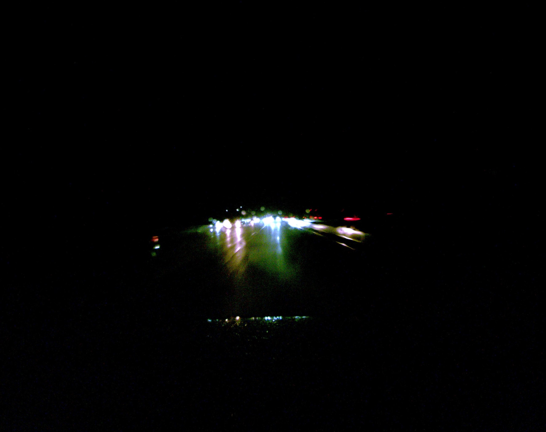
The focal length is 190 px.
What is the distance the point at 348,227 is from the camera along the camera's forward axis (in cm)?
1355

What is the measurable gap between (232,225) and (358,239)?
29.4 meters

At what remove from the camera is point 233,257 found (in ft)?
26.8

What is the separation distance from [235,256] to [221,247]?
2902 mm

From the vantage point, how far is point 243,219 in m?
38.2

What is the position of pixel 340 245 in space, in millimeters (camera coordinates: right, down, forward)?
(3301, 1331, 9479)

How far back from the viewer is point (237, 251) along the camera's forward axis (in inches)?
378

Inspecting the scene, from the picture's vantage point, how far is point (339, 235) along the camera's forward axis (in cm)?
1016

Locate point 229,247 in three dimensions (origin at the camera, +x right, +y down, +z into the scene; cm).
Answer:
(-250, 168, 1086)

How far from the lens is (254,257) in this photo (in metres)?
7.76

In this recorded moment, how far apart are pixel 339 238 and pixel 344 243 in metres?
1.09

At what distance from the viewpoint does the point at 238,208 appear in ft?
117

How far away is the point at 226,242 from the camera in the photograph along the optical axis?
1359 cm

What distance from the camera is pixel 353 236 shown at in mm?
8265

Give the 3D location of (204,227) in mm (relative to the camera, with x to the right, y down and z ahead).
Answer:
(-17493, 2414, 48419)

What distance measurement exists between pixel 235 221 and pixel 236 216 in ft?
2.92
